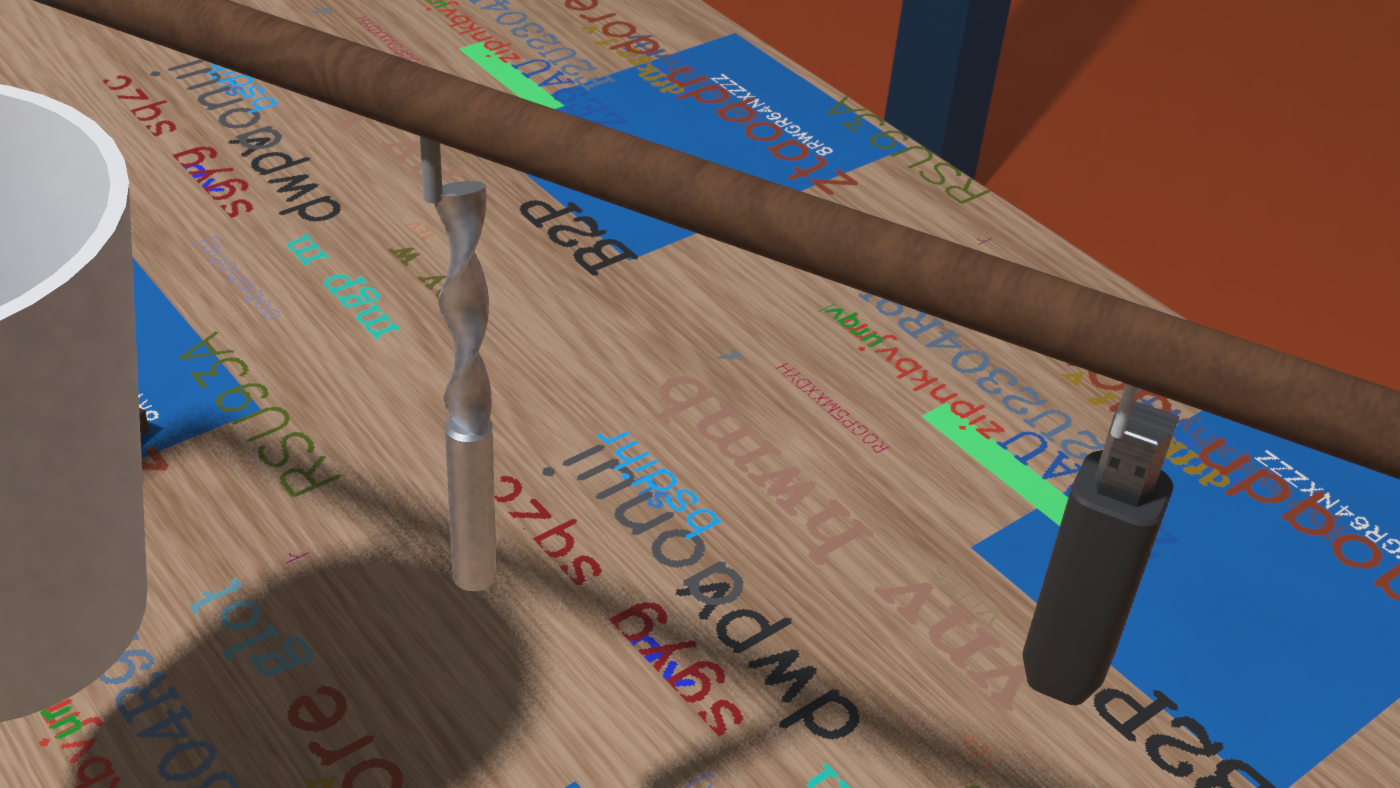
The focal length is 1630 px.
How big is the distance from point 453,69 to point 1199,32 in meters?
1.85

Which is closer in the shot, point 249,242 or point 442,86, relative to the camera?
point 442,86

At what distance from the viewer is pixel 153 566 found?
1.464 ft

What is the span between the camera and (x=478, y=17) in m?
0.69

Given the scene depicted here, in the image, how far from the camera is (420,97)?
0.781ft

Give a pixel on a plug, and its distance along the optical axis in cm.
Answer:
(1099, 558), 22.9 cm

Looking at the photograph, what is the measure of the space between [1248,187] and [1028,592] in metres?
1.66

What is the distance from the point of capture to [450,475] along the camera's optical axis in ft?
0.96

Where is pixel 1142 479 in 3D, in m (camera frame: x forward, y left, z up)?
(0.221, -0.060, -0.012)

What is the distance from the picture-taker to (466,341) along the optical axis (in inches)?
10.70

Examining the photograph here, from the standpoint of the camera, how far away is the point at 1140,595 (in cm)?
46.1

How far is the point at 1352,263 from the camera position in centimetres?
187.5

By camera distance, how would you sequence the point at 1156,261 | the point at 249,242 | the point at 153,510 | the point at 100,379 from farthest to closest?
the point at 1156,261
the point at 249,242
the point at 153,510
the point at 100,379

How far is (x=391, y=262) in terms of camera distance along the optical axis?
1.828 feet

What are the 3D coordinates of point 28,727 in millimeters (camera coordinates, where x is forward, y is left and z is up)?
(404, 167, -83)

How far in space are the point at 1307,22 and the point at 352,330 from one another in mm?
2109

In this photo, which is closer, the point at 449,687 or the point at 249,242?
the point at 449,687

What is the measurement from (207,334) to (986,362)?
253 mm
